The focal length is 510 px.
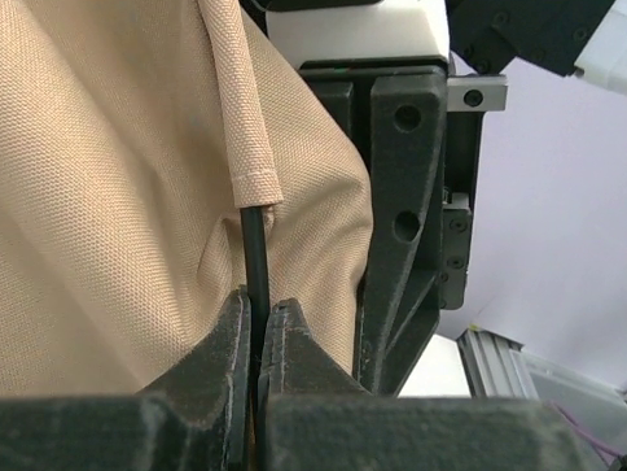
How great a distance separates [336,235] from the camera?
14.8cm

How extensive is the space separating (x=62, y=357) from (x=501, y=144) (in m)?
0.529

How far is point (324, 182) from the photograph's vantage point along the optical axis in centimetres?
13.9

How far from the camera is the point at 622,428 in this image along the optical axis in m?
0.704

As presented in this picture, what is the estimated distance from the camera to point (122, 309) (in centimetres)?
11.5

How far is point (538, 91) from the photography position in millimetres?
529

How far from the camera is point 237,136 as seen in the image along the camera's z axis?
11.4 cm

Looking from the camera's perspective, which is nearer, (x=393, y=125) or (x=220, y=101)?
(x=220, y=101)

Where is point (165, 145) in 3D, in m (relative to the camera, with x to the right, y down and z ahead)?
(-0.039, -0.023, 0.131)

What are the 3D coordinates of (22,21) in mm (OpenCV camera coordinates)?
(-67, -49, 115)

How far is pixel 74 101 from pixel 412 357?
13.6 cm

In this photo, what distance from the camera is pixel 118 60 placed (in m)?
0.126

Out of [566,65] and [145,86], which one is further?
[566,65]

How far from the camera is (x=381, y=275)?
15.3 centimetres

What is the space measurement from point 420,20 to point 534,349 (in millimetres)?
696

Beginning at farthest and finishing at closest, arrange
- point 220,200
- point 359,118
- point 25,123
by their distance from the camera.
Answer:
point 359,118
point 220,200
point 25,123

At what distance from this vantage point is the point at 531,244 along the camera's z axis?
0.637 meters

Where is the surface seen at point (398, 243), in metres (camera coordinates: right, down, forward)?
(0.025, 0.002, 0.153)

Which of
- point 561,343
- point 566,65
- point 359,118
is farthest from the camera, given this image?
point 561,343

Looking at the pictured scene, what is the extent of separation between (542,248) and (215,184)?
0.597 m

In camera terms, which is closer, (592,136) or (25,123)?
(25,123)

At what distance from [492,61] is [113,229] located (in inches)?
6.46

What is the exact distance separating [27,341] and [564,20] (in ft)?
0.703
